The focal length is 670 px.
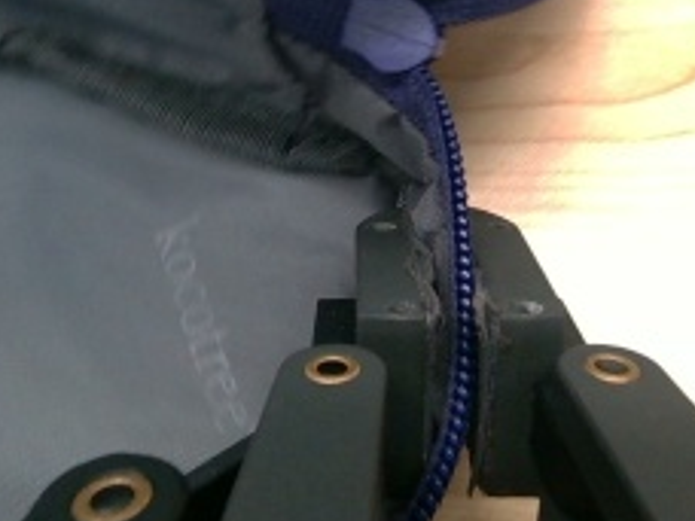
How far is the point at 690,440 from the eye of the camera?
0.194 feet

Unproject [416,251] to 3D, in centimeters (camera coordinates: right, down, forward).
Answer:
(0.9, -0.1, 9.0)

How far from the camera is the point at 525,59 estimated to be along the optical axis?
0.423 ft

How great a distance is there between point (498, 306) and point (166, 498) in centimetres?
4.0

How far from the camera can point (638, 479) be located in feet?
0.18

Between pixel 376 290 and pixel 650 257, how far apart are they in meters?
0.06

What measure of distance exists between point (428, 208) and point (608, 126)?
0.05m

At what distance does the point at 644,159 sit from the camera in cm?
11.9

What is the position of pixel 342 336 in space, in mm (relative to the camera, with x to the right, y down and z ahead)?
(0, 9, 83)

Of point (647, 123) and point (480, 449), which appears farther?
point (647, 123)

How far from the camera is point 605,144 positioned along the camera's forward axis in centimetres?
12.1

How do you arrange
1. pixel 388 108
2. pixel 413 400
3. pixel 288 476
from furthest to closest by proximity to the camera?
pixel 388 108, pixel 413 400, pixel 288 476

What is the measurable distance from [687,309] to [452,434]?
5.5 cm

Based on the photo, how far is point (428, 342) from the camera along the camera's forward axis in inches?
3.02

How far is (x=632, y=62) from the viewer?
12.5cm

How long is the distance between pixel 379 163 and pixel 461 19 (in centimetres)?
3.3

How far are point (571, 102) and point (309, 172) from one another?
53 mm

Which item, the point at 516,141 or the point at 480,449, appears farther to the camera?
the point at 516,141

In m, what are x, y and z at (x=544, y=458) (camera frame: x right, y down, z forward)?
(0.022, 0.022, 0.075)

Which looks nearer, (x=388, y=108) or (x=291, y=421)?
(x=291, y=421)

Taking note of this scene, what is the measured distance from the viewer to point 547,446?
7.4cm

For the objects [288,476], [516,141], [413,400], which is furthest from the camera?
[516,141]

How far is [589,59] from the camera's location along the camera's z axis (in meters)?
0.13
